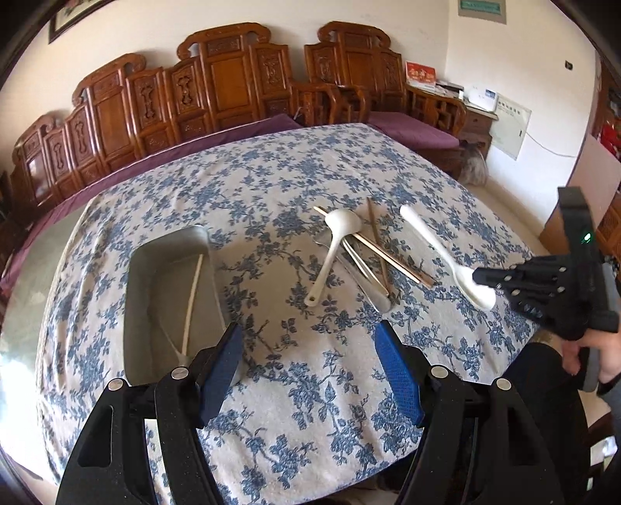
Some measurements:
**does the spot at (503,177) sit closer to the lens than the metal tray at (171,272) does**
No.

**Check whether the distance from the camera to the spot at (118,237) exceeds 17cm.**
Yes.

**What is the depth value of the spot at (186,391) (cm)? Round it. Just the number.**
7

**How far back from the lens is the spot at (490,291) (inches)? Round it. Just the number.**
9

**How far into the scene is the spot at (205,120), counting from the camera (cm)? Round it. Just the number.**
103

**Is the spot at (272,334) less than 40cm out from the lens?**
Yes.

